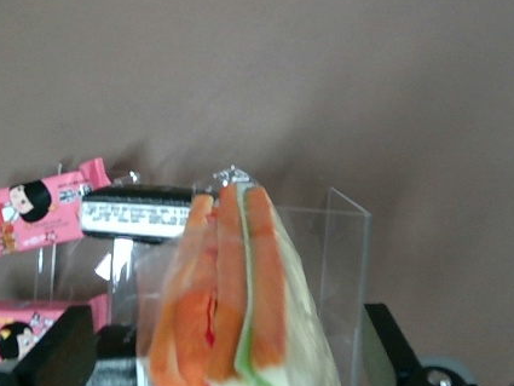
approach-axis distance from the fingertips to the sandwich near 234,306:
0.2 inches
